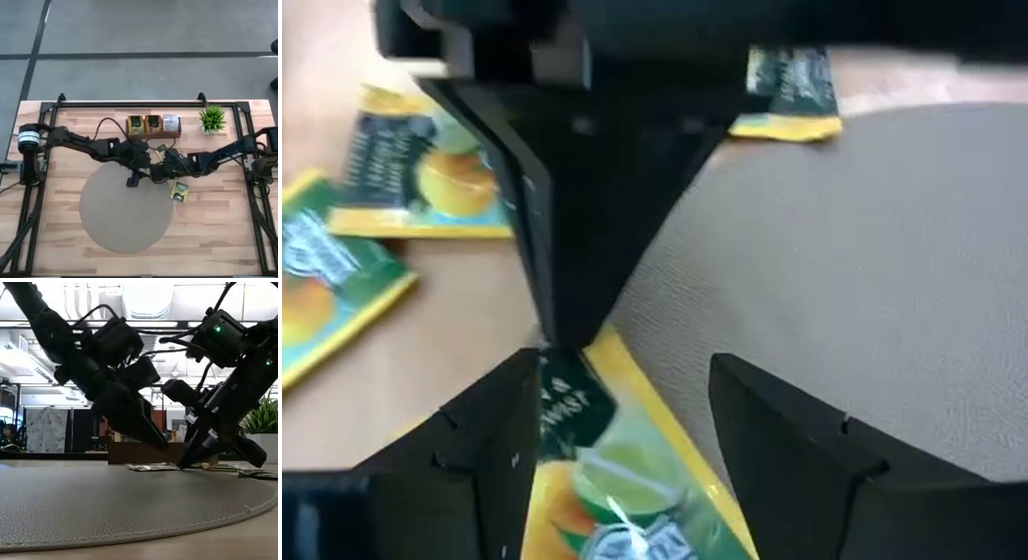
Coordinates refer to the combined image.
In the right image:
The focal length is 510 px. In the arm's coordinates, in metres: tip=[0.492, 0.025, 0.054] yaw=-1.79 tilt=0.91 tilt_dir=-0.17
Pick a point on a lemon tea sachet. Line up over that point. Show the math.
Lemon tea sachet: at (620, 476)
Going straight down, the gripper lands at: (631, 415)
Offset right in the image ≈ -0.004 m
Offset up in the image ≈ -0.015 m
Image right, in the arm's axes = (cos(yaw), sin(yaw)) = (cos(-1.79), sin(-1.79)) = (-0.217, -0.976)
Image up, in the arm's axes = (-sin(yaw), cos(yaw)) = (0.976, -0.217)
Move = offset right × image right + offset up × image up = -0.004 × (-0.217, -0.976) + (-0.015) × (0.976, -0.217) = (-0.014, 0.007) m
Goal = tip + move = (0.492, 0.025) + (-0.014, 0.007) = (0.478, 0.032) m
Distance to move = √((-0.014)² + 0.007²) = 0.016 m
Lined up before the move (within 0.02 m)? 0.016 < 0.02, so yes
